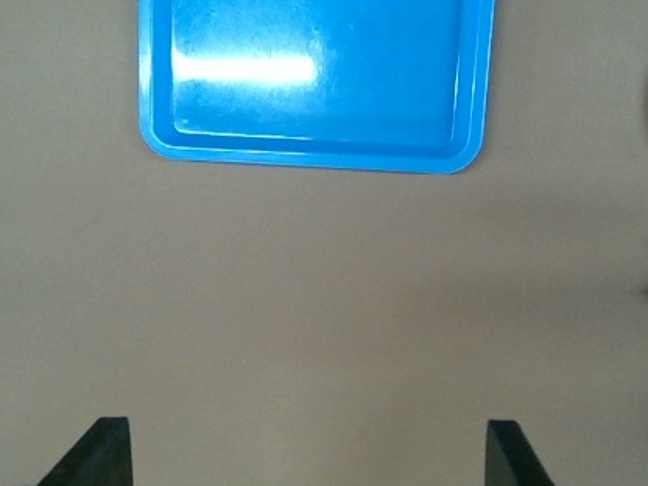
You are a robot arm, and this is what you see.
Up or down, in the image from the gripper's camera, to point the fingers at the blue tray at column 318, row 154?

Up

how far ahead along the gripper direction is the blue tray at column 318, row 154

17.0 in

